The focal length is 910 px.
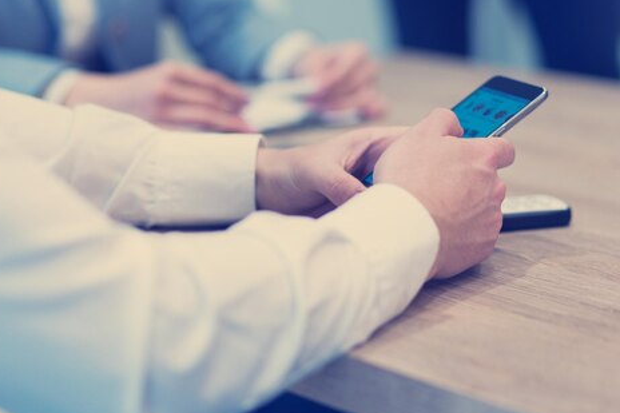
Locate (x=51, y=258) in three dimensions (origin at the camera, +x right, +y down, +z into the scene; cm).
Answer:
(-13, 3, 45)

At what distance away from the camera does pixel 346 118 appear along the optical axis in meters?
1.07

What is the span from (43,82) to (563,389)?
748 millimetres

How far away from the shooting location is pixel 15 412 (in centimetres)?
48

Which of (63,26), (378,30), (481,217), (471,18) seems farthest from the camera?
(378,30)

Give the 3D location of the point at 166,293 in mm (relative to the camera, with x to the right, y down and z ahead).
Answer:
(-75, 45, 475)

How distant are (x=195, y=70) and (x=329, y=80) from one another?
168mm

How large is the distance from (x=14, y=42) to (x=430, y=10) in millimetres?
1154

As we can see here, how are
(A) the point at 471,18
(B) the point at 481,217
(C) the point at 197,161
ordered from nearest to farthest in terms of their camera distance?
(B) the point at 481,217 < (C) the point at 197,161 < (A) the point at 471,18

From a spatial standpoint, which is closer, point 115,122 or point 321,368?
point 321,368

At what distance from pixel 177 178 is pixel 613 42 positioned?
1401 mm

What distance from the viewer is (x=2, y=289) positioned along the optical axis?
441 mm

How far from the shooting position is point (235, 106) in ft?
3.43

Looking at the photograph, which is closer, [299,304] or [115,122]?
[299,304]

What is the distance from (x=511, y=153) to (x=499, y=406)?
223mm

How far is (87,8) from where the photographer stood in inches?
52.0

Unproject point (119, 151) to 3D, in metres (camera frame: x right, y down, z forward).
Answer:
(-0.16, -0.04, 0.74)

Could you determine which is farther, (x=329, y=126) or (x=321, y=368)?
(x=329, y=126)

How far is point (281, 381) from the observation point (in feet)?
1.64

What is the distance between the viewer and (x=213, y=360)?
0.48 m

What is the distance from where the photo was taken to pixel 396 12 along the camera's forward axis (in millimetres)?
2133

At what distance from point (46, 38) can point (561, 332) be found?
3.12ft

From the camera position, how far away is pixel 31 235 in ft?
1.46
